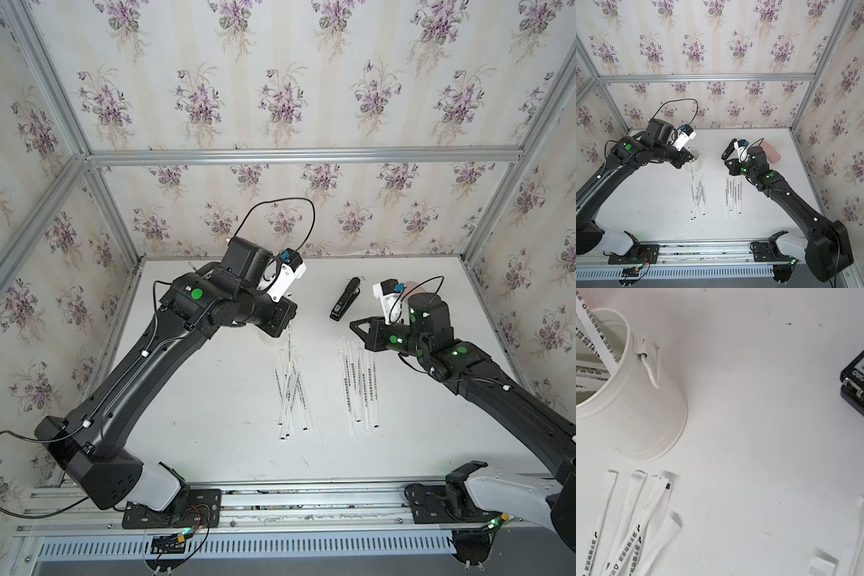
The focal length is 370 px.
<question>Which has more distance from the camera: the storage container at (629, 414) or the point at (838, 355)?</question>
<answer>The point at (838, 355).</answer>
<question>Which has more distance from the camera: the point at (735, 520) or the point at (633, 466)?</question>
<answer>The point at (633, 466).</answer>
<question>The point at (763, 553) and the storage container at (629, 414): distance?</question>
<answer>14.1 cm.</answer>
